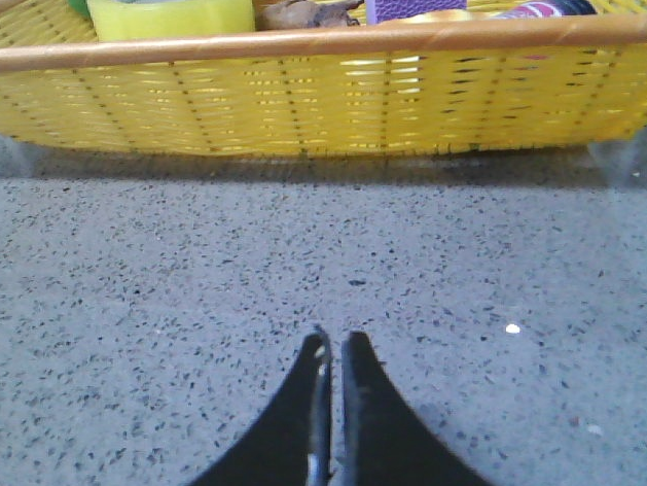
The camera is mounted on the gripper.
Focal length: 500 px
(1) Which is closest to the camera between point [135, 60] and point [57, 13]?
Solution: point [135, 60]
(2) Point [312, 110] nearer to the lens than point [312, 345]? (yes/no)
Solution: no
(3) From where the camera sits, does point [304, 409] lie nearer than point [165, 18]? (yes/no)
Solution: yes
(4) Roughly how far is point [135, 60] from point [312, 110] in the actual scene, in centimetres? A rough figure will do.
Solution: 8 centimetres
